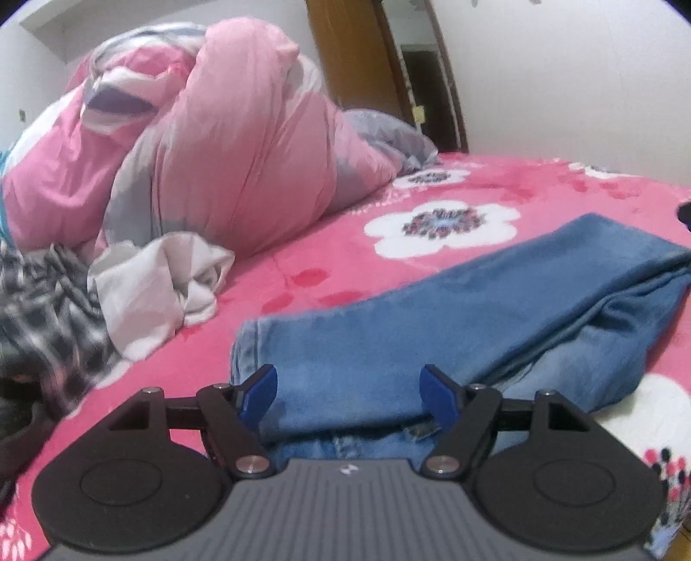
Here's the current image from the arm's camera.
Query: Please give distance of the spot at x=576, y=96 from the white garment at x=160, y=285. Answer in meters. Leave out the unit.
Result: 1.807
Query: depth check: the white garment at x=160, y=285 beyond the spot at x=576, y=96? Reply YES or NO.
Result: NO
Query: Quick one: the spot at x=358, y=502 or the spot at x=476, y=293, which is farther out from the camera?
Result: spot at x=476, y=293
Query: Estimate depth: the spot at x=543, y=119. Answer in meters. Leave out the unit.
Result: 1.313
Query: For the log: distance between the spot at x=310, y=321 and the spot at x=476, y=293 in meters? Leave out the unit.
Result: 0.135
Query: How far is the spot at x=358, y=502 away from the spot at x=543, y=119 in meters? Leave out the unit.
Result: 1.925
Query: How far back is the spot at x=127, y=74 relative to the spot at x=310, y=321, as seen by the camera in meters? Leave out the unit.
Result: 0.081
